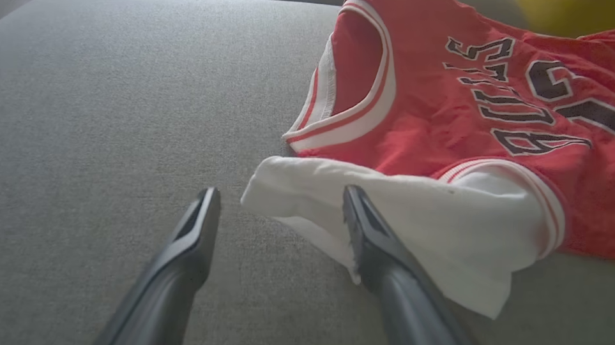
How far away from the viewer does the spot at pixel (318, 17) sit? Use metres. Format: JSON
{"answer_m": 0.31}
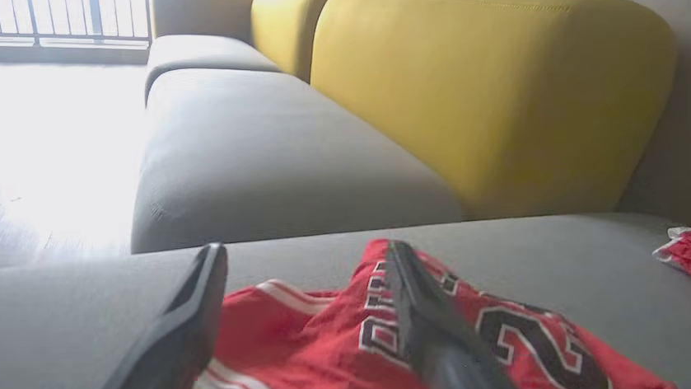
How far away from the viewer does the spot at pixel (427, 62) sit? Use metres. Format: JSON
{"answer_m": 0.89}
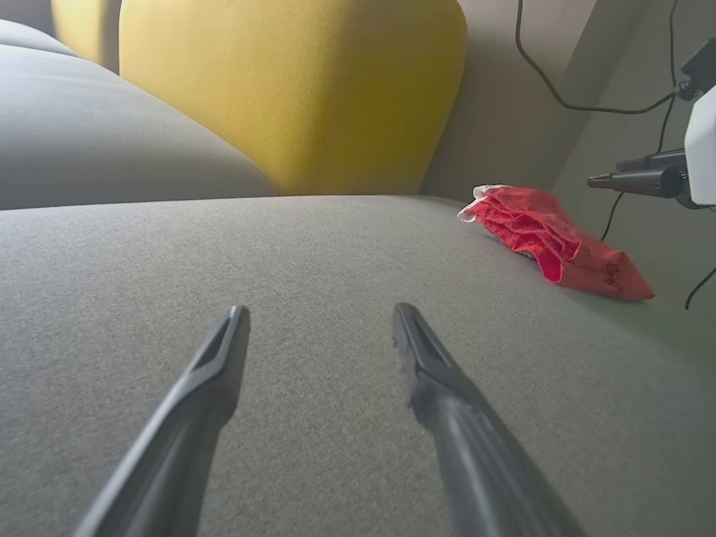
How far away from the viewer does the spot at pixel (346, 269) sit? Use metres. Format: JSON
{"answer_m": 0.26}
